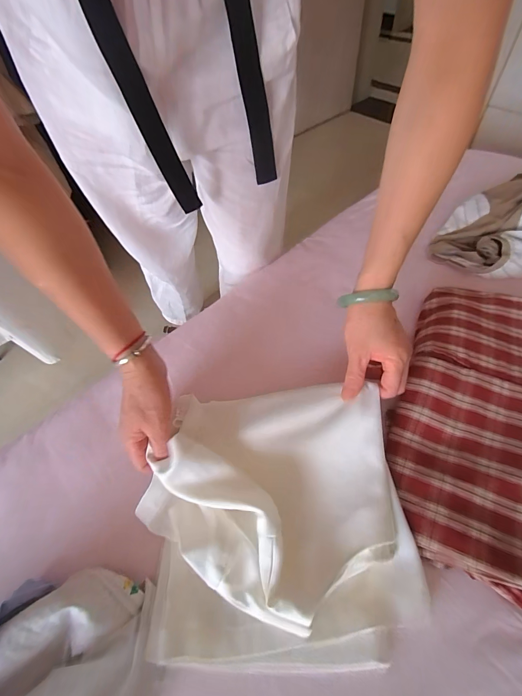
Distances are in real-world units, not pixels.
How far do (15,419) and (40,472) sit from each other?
0.787 meters

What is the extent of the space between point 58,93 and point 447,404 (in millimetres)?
637

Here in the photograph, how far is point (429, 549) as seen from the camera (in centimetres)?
29.6

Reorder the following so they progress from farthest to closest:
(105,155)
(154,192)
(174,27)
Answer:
(154,192) > (105,155) > (174,27)

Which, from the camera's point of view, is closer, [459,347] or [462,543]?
[462,543]

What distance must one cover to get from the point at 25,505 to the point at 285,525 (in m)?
0.310

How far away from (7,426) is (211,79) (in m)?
1.108

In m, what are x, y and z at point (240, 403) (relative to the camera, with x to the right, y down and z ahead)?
(-0.025, 0.067, 0.379)

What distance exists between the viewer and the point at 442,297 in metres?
0.460

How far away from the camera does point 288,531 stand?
0.310 meters

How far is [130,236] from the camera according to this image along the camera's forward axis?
596mm

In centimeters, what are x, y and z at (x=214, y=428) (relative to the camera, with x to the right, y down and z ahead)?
(-5.3, 9.2, 36.0)

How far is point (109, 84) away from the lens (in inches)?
14.69

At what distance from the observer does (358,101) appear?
1.950 meters

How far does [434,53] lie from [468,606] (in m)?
0.481

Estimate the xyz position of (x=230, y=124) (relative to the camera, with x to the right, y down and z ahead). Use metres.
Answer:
(-0.041, -0.306, 0.432)

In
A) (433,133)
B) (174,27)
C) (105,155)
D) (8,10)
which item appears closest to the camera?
(433,133)

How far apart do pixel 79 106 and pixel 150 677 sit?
652mm

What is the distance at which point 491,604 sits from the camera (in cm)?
29.1

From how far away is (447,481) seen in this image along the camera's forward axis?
324mm

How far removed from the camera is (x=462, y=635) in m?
0.279

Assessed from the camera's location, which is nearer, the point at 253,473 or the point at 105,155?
the point at 253,473
